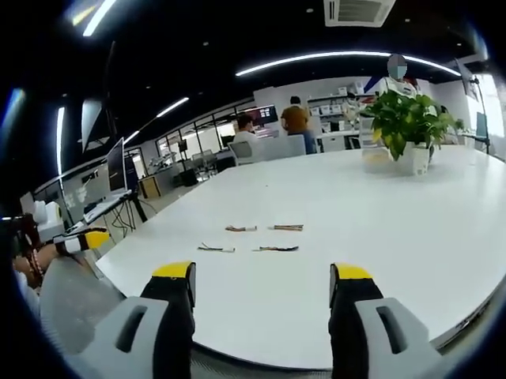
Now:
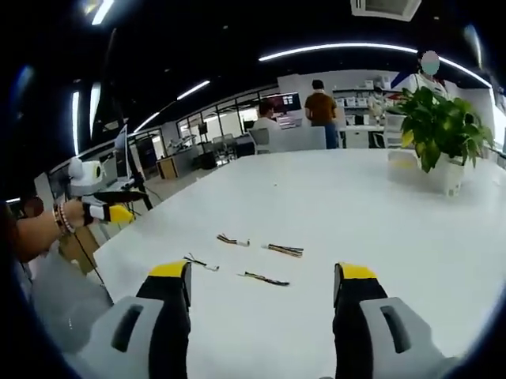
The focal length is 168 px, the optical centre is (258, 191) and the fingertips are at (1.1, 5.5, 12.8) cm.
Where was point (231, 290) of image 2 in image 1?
[247, 263]
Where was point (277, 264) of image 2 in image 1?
[284, 238]
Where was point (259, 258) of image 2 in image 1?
[268, 236]
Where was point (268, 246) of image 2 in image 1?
[273, 227]
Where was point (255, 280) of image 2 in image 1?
[269, 252]
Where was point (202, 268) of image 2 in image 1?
[218, 253]
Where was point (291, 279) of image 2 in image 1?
[299, 245]
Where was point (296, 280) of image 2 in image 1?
[303, 245]
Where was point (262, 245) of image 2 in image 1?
[268, 227]
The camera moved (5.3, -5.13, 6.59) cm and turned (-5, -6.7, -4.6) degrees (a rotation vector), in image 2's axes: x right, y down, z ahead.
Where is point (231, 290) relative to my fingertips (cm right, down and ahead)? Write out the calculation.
Same point in image 1: (247, 263)
Lens distortion: too large to triangulate
Depth ≈ 22.7 cm
Right of the camera ≈ -4.3 cm
Down from the camera ≈ 15.4 cm
Offset = (right, down, depth) - fingertips = (-4.3, 15.4, 22.7) - (1.1, 5.5, 12.8) = (-5.4, 9.9, 9.9) cm
Between the fingers? no
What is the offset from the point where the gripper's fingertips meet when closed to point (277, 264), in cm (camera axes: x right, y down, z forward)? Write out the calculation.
Same point in image 1: (284, 238)
Lens distortion: too large to triangulate
Depth ≈ 26.2 cm
Right of the camera ≈ 3.1 cm
Down from the camera ≈ 12.3 cm
Offset = (right, down, depth) - fingertips = (3.1, 12.3, 26.2) - (1.1, 5.5, 12.8) = (2.0, 6.8, 13.4) cm
Between the fingers? no
